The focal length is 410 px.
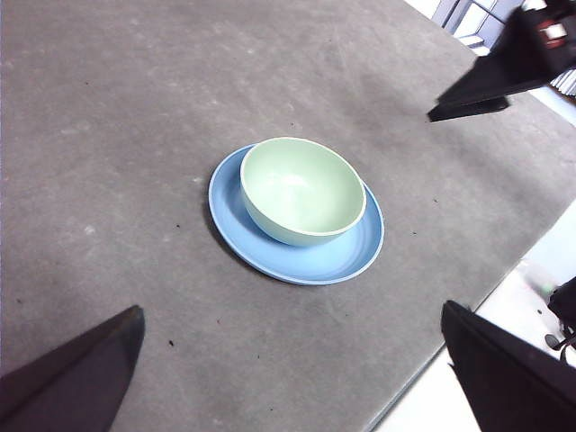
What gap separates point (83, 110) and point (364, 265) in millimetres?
369

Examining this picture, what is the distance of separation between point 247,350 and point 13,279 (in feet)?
0.661

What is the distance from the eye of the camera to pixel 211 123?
532 mm

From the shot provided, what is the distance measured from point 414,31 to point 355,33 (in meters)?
0.179

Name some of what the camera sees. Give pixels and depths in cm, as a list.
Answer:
- bowl (301, 191): 48.7 cm

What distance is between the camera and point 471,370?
4.10 inches

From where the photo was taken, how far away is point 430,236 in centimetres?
52.0

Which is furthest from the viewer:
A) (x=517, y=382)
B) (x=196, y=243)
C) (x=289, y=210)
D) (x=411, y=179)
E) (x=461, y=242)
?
(x=411, y=179)

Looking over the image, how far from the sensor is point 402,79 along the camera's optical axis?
0.764m

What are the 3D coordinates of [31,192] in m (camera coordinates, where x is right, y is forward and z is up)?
(-0.252, 0.393, 0.023)

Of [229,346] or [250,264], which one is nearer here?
[229,346]

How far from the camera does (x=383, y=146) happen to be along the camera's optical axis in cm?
61.4

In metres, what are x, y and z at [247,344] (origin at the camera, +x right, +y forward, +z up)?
(-0.041, 0.361, -0.113)

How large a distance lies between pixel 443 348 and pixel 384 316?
2.70 inches

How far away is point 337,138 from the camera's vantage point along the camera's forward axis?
594mm

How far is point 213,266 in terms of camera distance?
0.399m

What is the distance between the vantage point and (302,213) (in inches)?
18.50

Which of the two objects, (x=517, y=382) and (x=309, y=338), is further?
(x=309, y=338)
